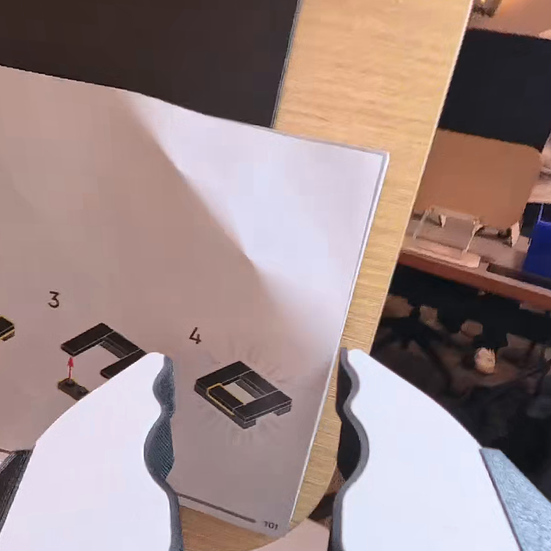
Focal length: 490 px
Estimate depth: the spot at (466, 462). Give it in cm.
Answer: 8.5 centimetres from the camera.
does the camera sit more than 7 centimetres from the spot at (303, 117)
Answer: yes
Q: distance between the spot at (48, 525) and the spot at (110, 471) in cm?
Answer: Around 1.4 centimetres.
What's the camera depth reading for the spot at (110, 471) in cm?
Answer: About 8.0 centimetres from the camera.
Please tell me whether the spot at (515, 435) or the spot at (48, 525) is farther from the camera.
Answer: I think the spot at (515, 435).
